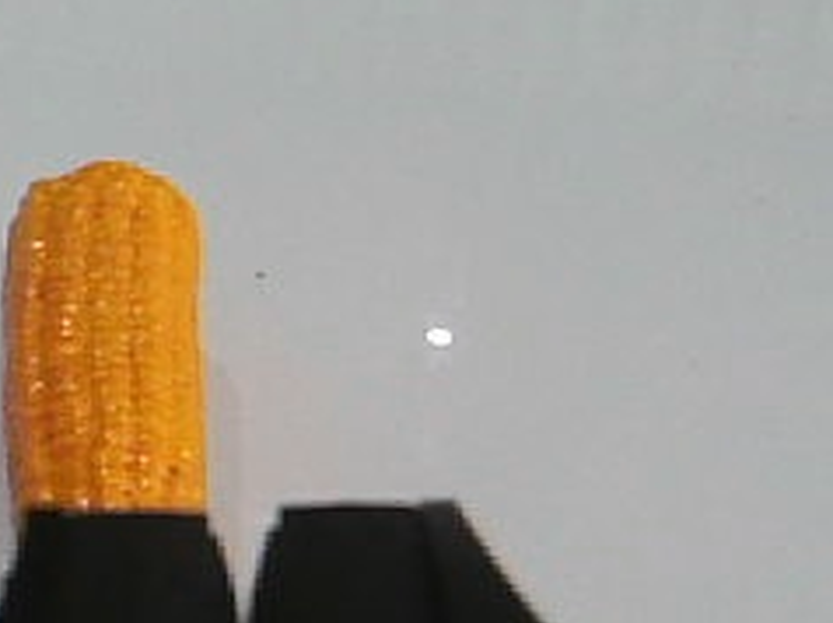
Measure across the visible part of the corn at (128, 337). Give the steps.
Actual size: about 4.2 cm
Endpoints: (5, 337), (204, 337)
Size in pixels = 204 - 5 = 199 px
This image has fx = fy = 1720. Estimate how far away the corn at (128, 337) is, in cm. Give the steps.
Distance from the camera = focal length * actual size / size in pixels = 1720 * 4.2 / 199 = 36.3 cm
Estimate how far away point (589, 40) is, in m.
0.569
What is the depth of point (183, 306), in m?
0.371
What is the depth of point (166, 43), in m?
0.564
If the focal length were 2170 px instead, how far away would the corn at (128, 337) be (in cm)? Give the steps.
Distance from the camera = focal length * actual size / size in pixels = 2170 * 4.2 / 199 = 45.8 cm
